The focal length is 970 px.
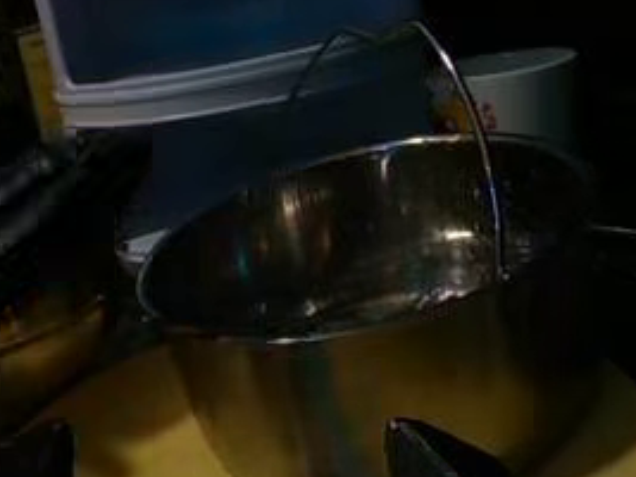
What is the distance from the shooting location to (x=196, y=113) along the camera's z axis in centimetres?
52.4

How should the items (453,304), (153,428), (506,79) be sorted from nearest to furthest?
(453,304), (153,428), (506,79)

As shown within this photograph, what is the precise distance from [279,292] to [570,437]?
0.415 ft

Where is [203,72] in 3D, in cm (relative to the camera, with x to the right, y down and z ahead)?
(-6.2, -8.9, 52.2)

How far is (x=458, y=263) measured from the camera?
37.8 centimetres

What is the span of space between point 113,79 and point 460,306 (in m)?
0.351

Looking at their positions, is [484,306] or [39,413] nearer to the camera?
[484,306]

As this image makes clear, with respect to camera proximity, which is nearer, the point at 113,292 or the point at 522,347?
the point at 522,347

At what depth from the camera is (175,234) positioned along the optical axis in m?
0.362

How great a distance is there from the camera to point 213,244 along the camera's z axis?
0.375 metres

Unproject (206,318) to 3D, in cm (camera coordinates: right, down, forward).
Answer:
(-4.2, 2.9, 35.7)

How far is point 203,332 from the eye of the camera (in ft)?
0.941

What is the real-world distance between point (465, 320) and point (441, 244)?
0.114 meters

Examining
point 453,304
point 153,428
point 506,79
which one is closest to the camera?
point 453,304

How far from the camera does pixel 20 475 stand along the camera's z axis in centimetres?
8.6

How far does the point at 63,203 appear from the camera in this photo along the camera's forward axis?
0.790 ft

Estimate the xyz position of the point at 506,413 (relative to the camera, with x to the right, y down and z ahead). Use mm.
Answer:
(53, 51, 288)

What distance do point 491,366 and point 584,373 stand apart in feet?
0.143

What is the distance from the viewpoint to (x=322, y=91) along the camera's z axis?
1.740ft

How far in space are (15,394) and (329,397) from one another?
14.7 cm

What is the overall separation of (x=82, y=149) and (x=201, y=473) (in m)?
0.137

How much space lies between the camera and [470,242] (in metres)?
0.376
